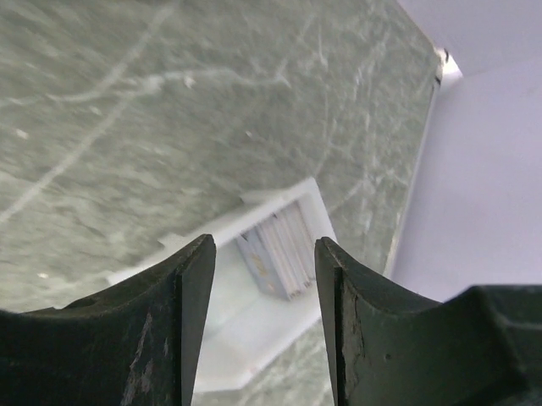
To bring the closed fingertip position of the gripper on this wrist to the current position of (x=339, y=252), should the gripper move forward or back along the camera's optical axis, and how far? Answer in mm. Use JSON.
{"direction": "back", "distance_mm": 34}

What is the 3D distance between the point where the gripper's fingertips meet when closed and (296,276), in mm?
177

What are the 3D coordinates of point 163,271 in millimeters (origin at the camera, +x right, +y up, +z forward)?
(-34, -21, 99)

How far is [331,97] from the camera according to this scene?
0.41 m

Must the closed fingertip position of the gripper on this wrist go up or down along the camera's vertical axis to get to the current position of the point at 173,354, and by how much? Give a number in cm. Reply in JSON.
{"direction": "down", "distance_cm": 2.4}

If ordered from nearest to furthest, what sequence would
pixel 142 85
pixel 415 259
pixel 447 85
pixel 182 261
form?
pixel 182 261
pixel 142 85
pixel 415 259
pixel 447 85

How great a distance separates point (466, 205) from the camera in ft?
1.55

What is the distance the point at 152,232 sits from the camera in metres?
0.30

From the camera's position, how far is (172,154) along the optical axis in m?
0.31

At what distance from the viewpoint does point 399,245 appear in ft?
1.66

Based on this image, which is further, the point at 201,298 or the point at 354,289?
the point at 201,298

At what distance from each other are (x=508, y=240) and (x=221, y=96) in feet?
1.26

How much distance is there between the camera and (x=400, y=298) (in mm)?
73

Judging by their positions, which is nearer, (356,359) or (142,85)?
(356,359)

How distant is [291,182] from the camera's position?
380 millimetres

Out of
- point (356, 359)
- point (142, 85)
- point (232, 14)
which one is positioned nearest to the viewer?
point (356, 359)

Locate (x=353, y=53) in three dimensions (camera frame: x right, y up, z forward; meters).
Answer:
(0.098, 0.190, 0.427)

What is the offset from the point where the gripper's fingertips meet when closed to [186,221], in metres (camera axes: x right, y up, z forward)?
(-0.082, -0.003, 0.165)

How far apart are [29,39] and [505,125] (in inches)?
22.09

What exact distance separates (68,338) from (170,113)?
28.4 centimetres

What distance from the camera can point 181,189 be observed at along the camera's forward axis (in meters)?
0.31

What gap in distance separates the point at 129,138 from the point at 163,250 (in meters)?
0.10

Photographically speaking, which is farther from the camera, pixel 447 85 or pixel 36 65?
pixel 447 85

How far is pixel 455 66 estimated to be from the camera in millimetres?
561

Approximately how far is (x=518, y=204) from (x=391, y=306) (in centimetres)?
45.4

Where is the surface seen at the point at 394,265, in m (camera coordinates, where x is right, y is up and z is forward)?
(0.178, -0.098, 0.505)

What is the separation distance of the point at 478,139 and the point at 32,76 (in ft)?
1.80
